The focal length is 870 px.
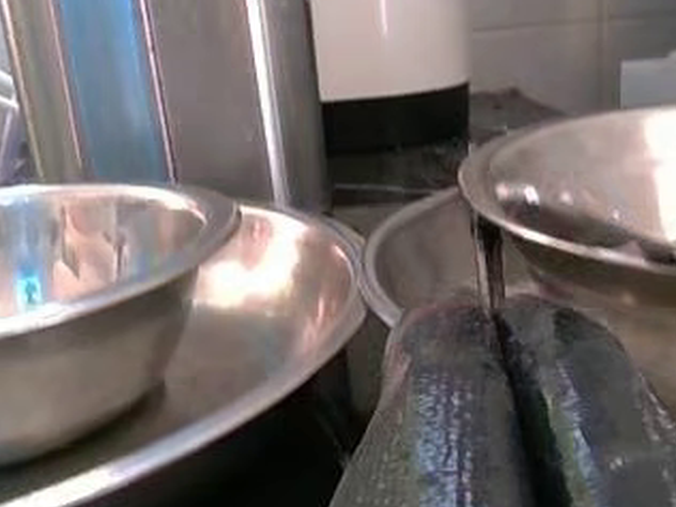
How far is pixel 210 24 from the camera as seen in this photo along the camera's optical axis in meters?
0.303

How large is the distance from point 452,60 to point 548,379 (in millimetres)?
453

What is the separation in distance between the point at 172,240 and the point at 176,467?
0.326 feet

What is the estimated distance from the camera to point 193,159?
31.5cm

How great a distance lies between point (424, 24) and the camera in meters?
0.487

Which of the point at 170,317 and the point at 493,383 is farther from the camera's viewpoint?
the point at 170,317

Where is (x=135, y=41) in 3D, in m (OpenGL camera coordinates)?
(-0.070, 0.074, -0.304)

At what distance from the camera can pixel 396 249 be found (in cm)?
21.2

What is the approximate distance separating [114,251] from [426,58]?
0.982ft

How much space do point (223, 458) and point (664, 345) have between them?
0.284ft

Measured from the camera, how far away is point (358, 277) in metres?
0.192

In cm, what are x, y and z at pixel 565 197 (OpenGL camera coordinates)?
(6.2, 1.5, -22.7)

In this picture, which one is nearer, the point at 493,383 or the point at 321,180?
the point at 493,383

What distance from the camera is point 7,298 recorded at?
0.752 ft

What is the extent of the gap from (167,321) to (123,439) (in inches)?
1.42

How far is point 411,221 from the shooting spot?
223mm

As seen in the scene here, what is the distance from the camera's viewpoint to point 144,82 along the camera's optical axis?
1.009 feet

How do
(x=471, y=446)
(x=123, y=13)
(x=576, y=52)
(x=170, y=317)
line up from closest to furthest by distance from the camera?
(x=471, y=446)
(x=170, y=317)
(x=123, y=13)
(x=576, y=52)

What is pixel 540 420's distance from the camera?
70mm

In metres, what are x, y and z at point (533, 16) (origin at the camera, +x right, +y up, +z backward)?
(0.152, 0.185, -0.655)

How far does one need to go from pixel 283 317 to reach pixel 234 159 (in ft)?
0.364

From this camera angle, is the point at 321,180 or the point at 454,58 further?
the point at 454,58

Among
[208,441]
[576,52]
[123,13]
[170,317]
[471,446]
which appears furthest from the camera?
[576,52]
